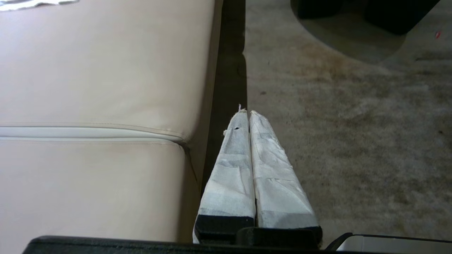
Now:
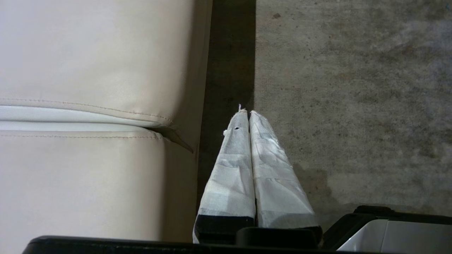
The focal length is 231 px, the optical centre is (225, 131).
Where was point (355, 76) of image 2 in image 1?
[329, 137]
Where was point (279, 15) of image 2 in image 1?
[265, 93]
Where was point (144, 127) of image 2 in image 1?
[172, 141]
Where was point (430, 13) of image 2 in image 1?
[378, 93]
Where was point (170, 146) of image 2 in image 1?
[187, 161]
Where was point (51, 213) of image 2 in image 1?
[105, 190]
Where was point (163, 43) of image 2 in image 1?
[187, 91]
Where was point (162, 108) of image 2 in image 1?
[185, 129]
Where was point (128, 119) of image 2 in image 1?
[162, 134]
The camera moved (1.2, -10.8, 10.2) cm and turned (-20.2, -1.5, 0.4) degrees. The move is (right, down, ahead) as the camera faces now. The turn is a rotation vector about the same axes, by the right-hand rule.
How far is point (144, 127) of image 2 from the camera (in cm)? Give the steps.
Match in image 1: (172, 141)
Lens distortion: small
Without the rotation = (172, 141) rotated by (20.2, 1.5, -0.4) degrees = (176, 58)
Parallax in y = 58 - 127 = -69 px
Pixels from centre = 58 - 131 = -73 px
Depth = (focal length * move down - pixels from centre * move ahead) / parallax = (231 * (-10.8) - (-73) * 10.2) / (-69) = (-2494.8 - (-744.6)) / (-69) = -1750.2 / (-69) = 25.4 cm
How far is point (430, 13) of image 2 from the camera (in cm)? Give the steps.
Match in image 1: (378, 93)
Lens distortion: small
Without the rotation = (378, 93) rotated by (20.2, 1.5, -0.4) degrees = (408, -3)
Parallax in x = 408 - 430 = -22 px
Pixels from centre = 408 - 225 = 183 px
Depth = (focal length * move right - pixels from centre * move ahead) / parallax = (231 * 1.2 - 183 * 10.2) / (-22) = (277.2 - 1866.6) / (-22) = -1589.4 / (-22) = 72.2 cm
